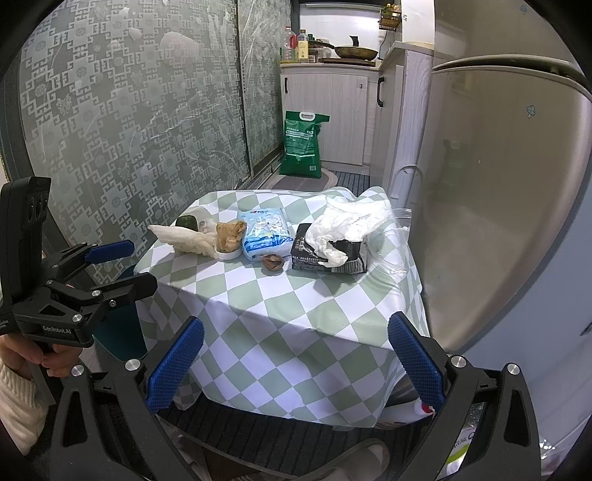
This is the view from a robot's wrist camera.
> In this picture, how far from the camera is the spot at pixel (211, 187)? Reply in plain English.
Approximately 82.4 cm.
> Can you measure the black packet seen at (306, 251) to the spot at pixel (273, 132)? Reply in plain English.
~137.9 cm
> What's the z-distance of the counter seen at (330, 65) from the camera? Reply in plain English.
About 97.5 cm.
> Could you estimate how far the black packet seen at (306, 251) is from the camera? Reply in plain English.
It's roughly 21.4 cm from the lens.
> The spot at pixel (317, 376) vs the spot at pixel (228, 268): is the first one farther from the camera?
no
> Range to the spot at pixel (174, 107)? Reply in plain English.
It's about 51.6 cm away.
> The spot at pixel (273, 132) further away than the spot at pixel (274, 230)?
yes
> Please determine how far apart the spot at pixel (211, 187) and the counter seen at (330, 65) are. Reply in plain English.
Best guess: 97.9 cm.
